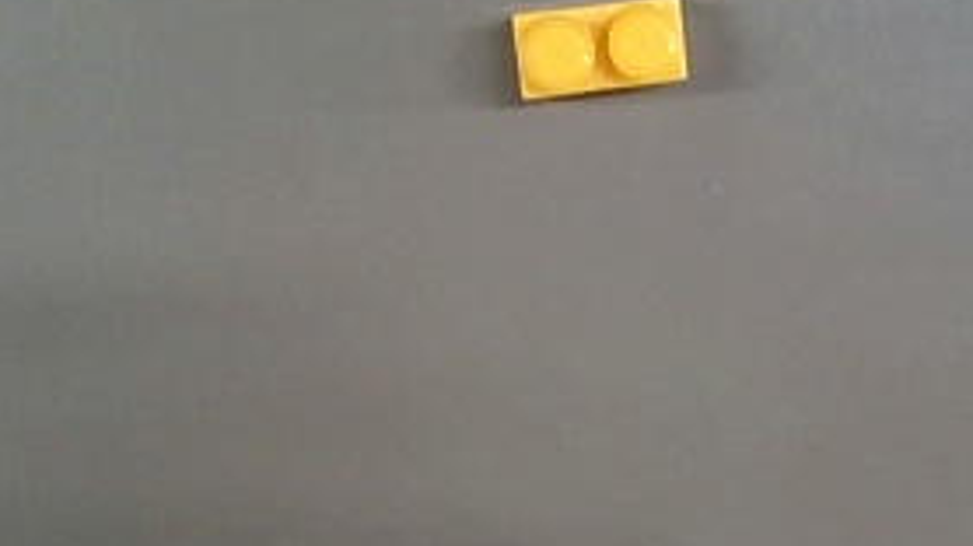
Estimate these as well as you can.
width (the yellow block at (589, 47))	31 mm.
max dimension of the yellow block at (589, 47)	62 mm.
